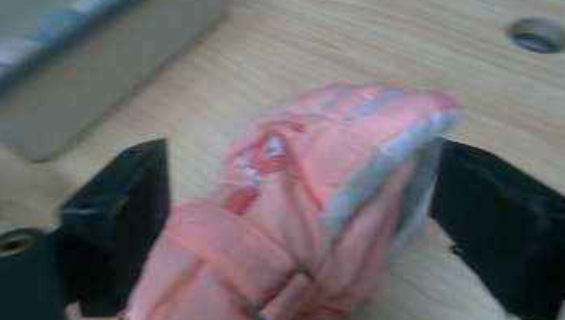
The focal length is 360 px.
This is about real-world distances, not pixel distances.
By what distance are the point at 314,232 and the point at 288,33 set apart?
25.2 centimetres

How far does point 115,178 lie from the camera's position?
73 millimetres

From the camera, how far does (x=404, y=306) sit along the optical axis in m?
0.210

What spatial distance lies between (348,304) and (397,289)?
0.052 meters

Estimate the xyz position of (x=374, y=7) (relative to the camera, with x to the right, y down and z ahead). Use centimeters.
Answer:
(9.4, -15.7, 36.1)

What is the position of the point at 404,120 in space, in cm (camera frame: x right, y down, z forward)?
(5.4, -1.8, 16.0)

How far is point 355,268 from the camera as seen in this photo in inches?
6.40

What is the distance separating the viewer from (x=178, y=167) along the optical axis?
0.888 ft

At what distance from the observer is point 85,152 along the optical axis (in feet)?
0.933

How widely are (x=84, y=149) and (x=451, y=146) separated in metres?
0.285

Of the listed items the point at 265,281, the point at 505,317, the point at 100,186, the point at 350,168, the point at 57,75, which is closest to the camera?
the point at 100,186

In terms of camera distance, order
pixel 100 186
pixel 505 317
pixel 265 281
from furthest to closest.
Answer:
pixel 505 317, pixel 265 281, pixel 100 186

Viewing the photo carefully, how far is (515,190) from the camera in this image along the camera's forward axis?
0.234 feet

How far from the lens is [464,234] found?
0.281 feet

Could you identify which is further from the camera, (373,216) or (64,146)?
(64,146)

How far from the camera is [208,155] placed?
0.275 metres

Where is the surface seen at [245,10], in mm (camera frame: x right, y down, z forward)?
(-40, -161, 374)

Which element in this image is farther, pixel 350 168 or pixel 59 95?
pixel 59 95

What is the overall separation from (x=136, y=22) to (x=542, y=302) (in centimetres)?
29.5

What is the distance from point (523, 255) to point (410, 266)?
162mm

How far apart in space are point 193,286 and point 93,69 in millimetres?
221

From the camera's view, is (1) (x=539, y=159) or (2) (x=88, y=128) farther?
(2) (x=88, y=128)

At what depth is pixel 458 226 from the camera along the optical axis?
0.088 m
